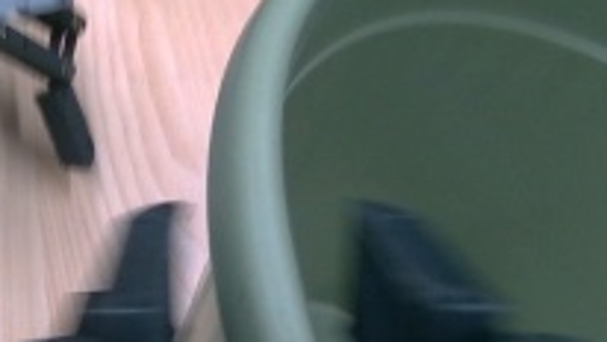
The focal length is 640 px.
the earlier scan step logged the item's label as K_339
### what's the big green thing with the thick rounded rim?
a bucket-like container

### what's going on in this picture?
a close-up from above of a rounded green container on a light wood surface, with blurry dark gripper fingers over its rim and a black object off to the left.

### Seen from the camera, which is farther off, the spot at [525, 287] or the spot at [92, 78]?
spot at [92, 78]

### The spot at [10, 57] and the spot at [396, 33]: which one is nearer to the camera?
spot at [396, 33]

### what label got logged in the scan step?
K_339

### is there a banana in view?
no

